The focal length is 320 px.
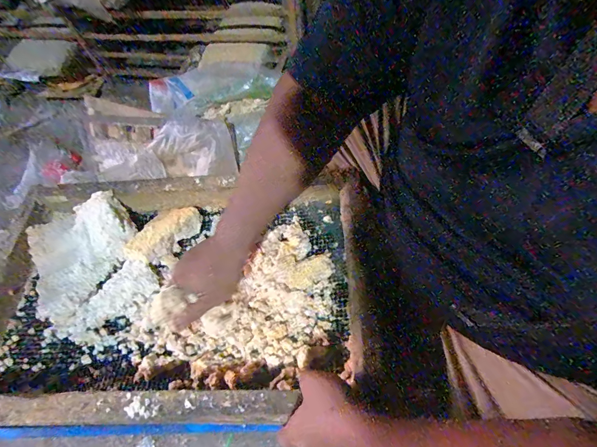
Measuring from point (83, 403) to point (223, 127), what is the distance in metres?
0.567

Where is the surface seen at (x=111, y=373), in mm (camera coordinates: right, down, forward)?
(-278, 223, 480)

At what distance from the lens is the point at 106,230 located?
0.562 meters

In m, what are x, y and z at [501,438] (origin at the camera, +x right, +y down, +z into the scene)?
(0.183, 0.194, 0.291)

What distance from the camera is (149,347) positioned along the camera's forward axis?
0.502 m

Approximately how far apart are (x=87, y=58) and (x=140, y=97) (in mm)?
207

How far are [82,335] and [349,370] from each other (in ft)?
1.386

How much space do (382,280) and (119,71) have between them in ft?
4.392

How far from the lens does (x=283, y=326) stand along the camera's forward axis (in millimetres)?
488

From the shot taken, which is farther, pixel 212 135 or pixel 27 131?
pixel 27 131

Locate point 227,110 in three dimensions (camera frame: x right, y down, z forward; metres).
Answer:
(-0.179, -0.287, 0.816)

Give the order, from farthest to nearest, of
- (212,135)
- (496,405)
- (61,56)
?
1. (61,56)
2. (212,135)
3. (496,405)

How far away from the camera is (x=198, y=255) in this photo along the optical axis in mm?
577

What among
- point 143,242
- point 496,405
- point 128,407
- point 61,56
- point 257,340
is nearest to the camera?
point 496,405

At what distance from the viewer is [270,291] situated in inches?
20.36

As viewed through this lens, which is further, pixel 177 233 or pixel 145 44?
pixel 145 44

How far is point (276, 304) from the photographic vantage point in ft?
1.677

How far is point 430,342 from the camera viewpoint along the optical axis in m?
0.390

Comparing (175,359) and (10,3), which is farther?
(10,3)

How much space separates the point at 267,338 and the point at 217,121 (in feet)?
1.674

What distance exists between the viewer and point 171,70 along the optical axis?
124.1cm

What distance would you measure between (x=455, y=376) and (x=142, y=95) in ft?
4.833

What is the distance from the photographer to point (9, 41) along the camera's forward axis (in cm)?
119.4
